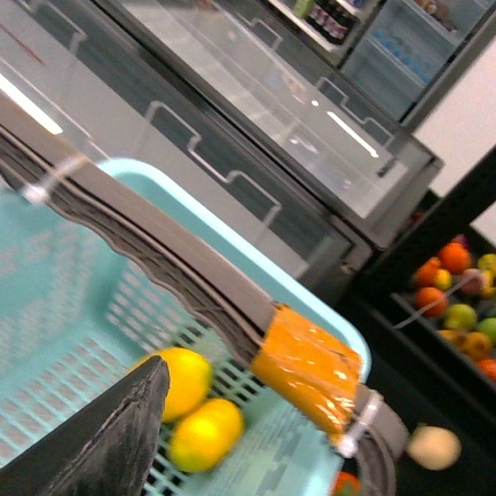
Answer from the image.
(1) From the fingertips, how far forward (along the gripper axis) is the orange-wrapped grey handle near (305, 365)? Reply in plain English.
Solution: Around 2.8 in to go.
(2) teleop check: sideways distance from claw to the turquoise basket near (13, 298)? Reply in plain English.
Solution: 9.4 in left.
(3) Estimate the left/right move needed to align the gripper with the orange-wrapped grey handle near (305, 365). Reply in plain English.
Solution: Something like 0.4 in left.
(4) Compute the depth of the turquoise basket near (13, 298) in camera coordinates. Reply in plain English.
Solution: It's 13.9 in away.
